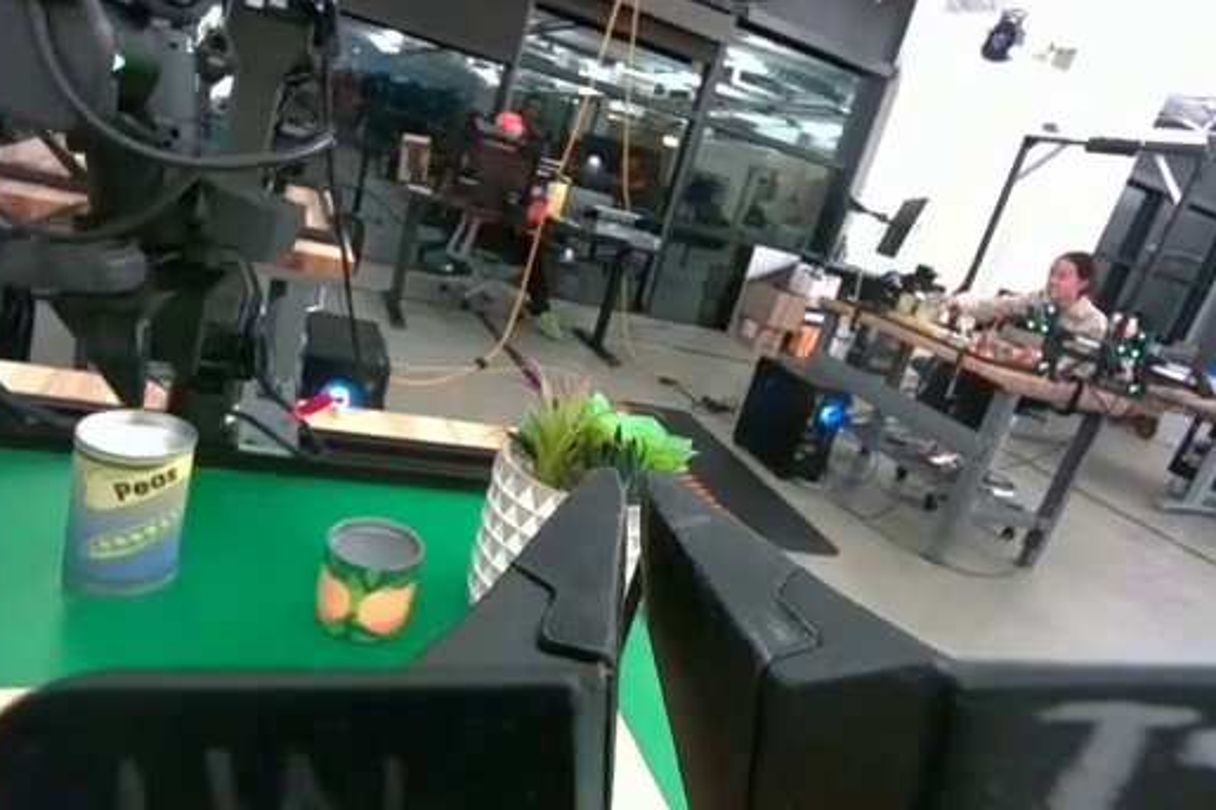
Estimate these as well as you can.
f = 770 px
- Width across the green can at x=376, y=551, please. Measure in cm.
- Looks like 6.0 centimetres.
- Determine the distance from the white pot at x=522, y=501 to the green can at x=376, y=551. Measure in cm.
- They're about 10.0 centimetres apart.
